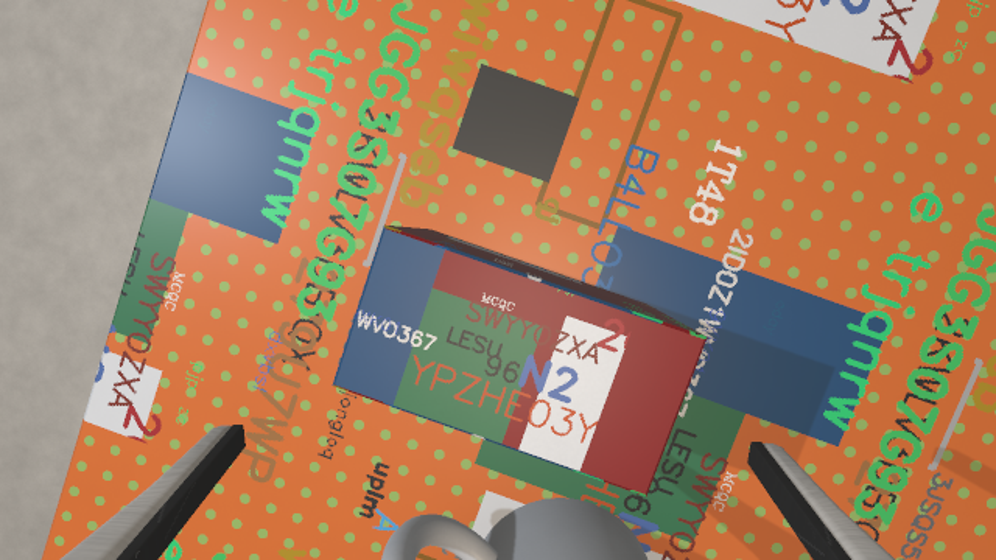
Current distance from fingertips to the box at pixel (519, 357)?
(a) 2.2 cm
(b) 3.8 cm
b
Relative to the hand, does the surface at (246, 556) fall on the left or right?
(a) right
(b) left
b
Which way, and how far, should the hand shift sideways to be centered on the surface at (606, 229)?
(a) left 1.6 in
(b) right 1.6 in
b
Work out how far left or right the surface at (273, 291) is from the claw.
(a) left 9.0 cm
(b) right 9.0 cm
a
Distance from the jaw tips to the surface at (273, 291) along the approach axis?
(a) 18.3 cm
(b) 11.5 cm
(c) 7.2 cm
b
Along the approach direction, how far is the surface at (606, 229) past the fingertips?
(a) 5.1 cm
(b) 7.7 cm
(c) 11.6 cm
c
